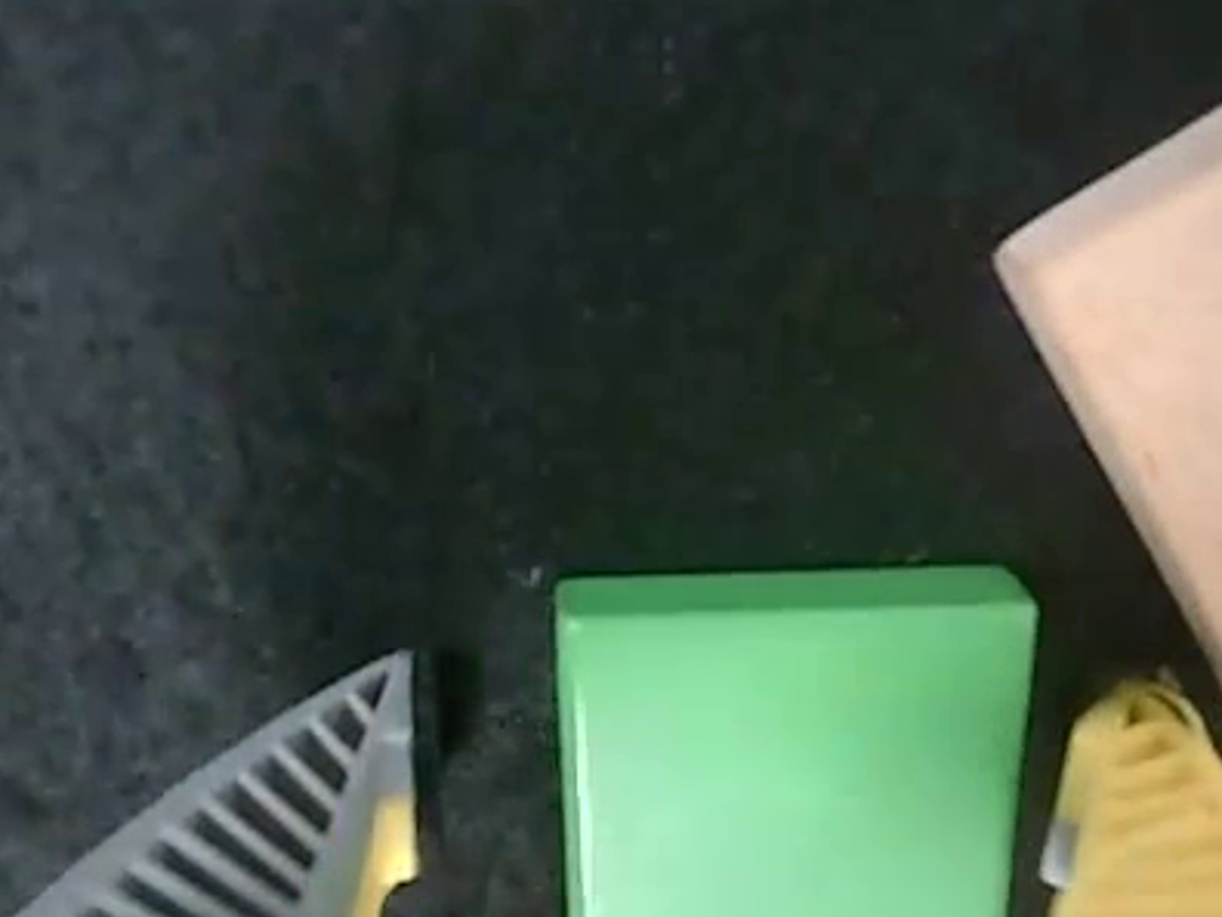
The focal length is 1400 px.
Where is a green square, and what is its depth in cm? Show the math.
Pixel: (791, 745)
Edges: (565, 784), (1015, 778)
Size in pixels = sqrt((1015 - 565)^2 + (784 - 778)^2) = 450 px
True size: about 3.5 cm
Distance from the camera = focal length * true size / size in pixels = 1400 * 3.5 / 450 = 10.9 cm
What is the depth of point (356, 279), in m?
0.103
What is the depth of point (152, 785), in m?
0.121
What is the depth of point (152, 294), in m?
0.103
